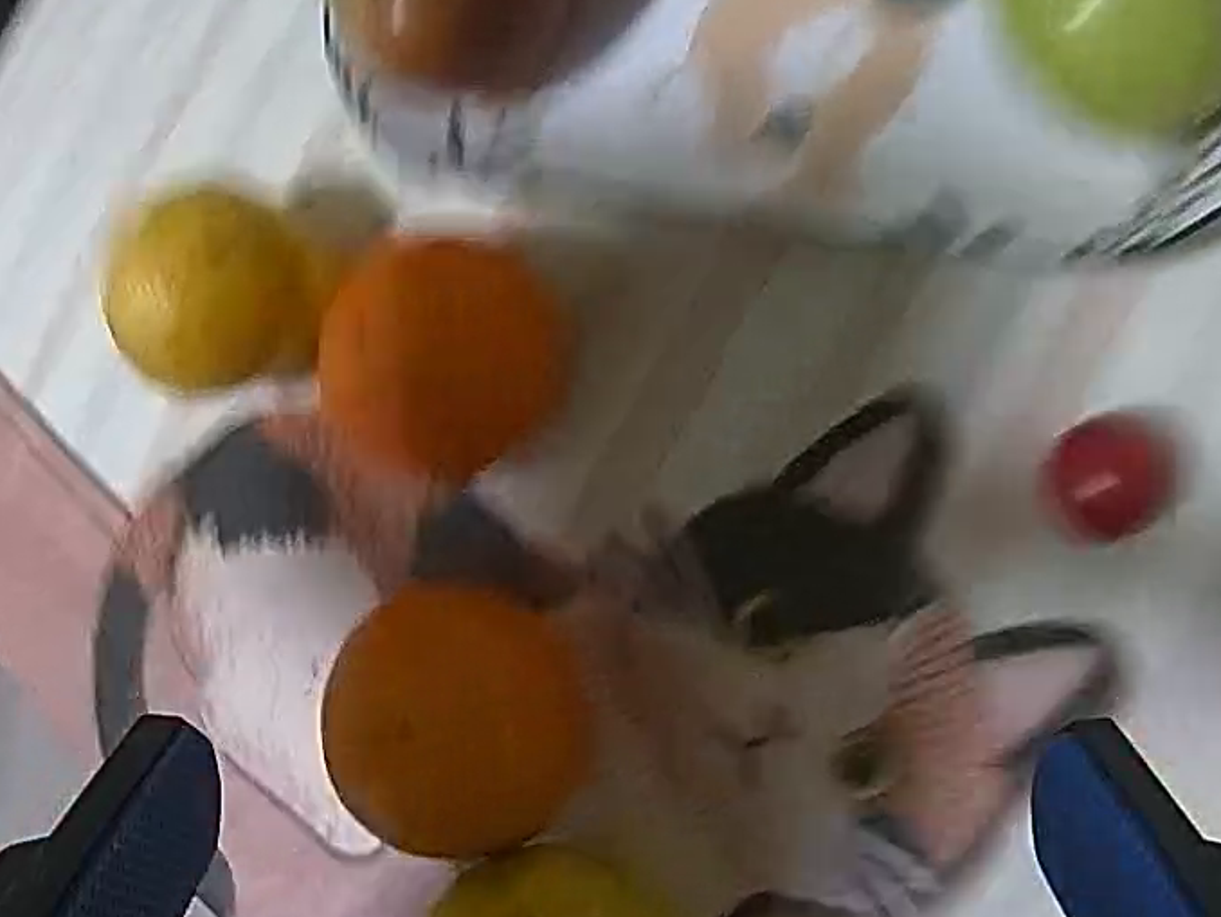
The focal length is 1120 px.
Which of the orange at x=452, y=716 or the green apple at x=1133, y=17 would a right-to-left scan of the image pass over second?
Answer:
the orange
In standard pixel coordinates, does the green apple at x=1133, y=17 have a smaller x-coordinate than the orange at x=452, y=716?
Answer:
no
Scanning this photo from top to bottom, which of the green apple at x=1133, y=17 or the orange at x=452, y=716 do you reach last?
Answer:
the orange
